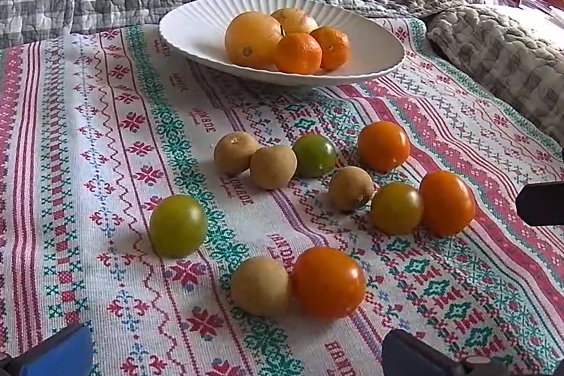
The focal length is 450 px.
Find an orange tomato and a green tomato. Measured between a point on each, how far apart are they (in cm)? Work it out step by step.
Orange tomato: pixel (327, 278), depth ≈ 18.8 cm
Green tomato: pixel (178, 223), depth ≈ 20.8 cm
Difference across the image ≈ 6.9 cm
Depth difference = 20.8 − 18.8 = 2.0 cm
Distance = √(difference across the image² + depth difference²) = √(6.9² + 2.0²) = 7.2 cm
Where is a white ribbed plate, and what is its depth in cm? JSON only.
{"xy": [191, 28], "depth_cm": 37.7}
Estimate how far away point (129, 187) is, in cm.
25.6
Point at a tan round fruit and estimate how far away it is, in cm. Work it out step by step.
Pixel: (259, 283)
Edges: (230, 286), (290, 286)
Size in the image = 290 − 230 = 60 px
Physical size ≈ 2.6 cm
Depth = focal length × physical size ÷ size in the image = 450 × 2.6 ÷ 60 = 19.5 cm
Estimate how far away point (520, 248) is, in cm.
23.4
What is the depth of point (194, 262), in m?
0.216
